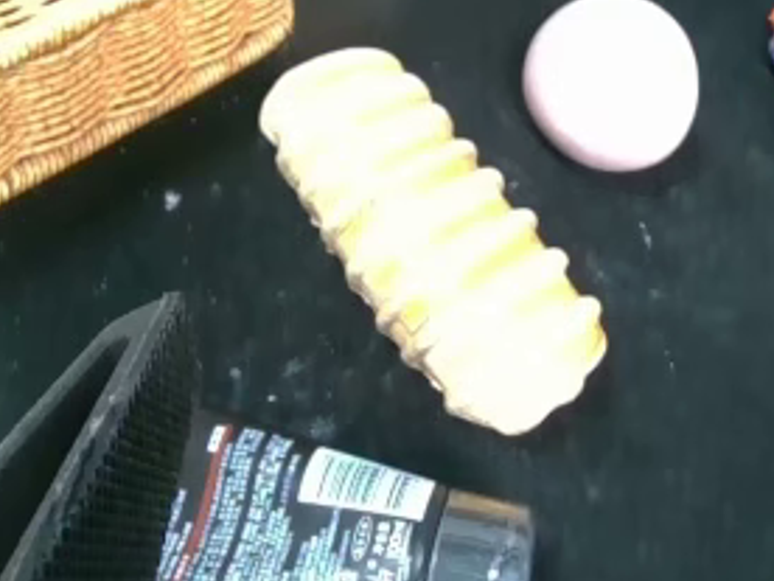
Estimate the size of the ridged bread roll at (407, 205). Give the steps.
True size ≈ 14.3 cm
Edges: (302, 65), (556, 404)
Size in pixels = √((556 − 302)² + (404 − 65)²) = 424 px
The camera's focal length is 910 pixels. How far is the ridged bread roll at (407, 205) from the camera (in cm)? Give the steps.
Depth = focal length × true size / size in pixels = 910 × 14.3 / 424 = 30.7 cm
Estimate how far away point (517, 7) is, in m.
0.382
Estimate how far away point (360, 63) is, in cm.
31.0
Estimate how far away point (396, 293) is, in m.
0.289
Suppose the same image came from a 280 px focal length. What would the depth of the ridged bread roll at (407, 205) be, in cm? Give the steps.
Depth = focal length × true size / size in pixels = 280 × 14.3 / 424 = 9.4 cm
